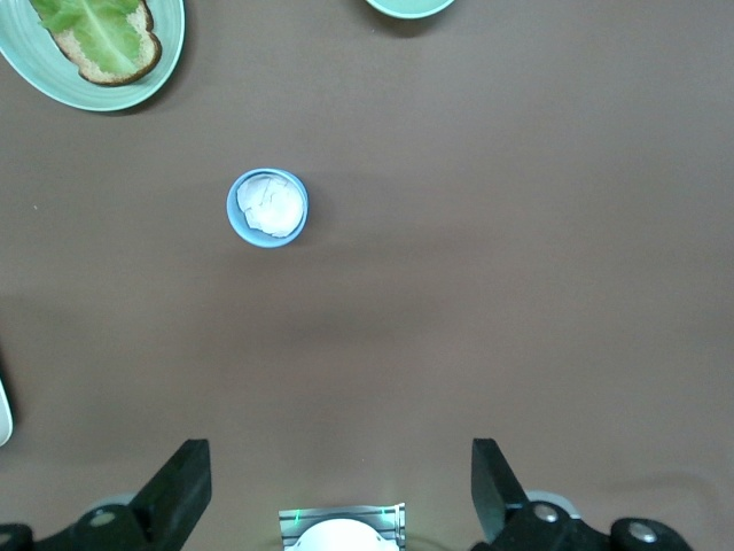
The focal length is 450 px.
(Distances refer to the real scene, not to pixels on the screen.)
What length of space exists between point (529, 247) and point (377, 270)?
0.654 ft

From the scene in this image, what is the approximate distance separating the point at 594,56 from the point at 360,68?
0.272m

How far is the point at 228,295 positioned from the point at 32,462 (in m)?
0.391

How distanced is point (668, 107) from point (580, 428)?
1.494 ft

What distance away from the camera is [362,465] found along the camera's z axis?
66.5cm

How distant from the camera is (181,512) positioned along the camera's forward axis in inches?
5.04

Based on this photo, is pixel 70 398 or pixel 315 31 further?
pixel 70 398

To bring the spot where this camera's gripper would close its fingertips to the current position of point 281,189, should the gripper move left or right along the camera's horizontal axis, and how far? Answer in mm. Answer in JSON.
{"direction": "left", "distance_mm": 86}

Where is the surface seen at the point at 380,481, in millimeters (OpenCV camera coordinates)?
(15, 307, 676)

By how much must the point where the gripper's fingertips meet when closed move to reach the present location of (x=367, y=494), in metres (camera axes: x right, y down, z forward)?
(0.006, 0.266, 0.517)

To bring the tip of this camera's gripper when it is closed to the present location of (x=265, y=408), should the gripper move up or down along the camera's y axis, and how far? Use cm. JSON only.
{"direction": "down", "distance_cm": 11.8}

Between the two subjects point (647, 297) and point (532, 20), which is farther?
point (647, 297)

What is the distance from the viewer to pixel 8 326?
0.571 m

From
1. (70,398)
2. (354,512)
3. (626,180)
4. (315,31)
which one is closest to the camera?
(315,31)

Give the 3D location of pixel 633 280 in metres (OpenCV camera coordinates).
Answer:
(0.357, 0.000, 0.600)

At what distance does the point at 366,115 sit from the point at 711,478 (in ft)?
2.547

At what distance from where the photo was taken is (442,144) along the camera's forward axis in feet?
1.746

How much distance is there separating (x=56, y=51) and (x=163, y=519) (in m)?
0.547

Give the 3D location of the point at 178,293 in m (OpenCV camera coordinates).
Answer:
(-0.247, 0.016, 0.570)

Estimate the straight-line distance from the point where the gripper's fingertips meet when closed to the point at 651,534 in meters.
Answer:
0.100

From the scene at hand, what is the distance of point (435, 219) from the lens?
55.9 cm

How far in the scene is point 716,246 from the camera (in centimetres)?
59.1

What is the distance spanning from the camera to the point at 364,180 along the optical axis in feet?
1.774

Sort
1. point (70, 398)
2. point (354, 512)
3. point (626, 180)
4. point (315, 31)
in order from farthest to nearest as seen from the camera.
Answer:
point (354, 512) → point (70, 398) → point (626, 180) → point (315, 31)

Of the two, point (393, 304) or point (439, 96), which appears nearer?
point (439, 96)

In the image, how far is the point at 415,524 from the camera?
70.5cm

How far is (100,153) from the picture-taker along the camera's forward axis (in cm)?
51.4
